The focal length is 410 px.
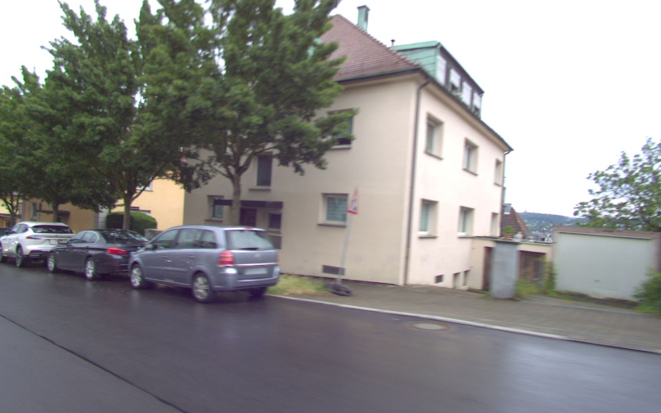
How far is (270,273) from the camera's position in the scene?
871 cm

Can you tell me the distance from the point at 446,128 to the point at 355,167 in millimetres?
4307

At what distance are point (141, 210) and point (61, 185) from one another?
280 inches

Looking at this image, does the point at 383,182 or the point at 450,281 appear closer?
the point at 383,182

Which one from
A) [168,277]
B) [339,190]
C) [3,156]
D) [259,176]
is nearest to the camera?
[168,277]

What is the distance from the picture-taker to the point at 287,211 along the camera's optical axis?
50.9 feet

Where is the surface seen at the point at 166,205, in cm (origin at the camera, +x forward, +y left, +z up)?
(2929, 1204, 9)

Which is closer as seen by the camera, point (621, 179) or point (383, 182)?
point (383, 182)

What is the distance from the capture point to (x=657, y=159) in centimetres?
3340

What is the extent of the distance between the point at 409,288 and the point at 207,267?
6687 millimetres

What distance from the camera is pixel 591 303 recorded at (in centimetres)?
1157

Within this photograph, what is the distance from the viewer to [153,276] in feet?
30.2

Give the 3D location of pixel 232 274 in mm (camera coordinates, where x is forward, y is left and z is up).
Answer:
(7853, 1921, -1307)

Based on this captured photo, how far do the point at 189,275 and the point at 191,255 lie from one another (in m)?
0.41

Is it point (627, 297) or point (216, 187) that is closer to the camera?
point (627, 297)

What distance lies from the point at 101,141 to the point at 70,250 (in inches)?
147

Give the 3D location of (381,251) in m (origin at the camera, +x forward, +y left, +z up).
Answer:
(13.24, -1.63, -1.41)

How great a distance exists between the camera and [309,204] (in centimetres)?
1492

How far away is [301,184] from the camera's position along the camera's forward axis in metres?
15.2

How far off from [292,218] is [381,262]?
3975 millimetres

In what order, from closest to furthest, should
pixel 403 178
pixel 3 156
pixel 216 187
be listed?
pixel 403 178 → pixel 216 187 → pixel 3 156

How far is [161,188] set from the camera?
95.1 ft

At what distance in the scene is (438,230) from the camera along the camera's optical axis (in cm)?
1550
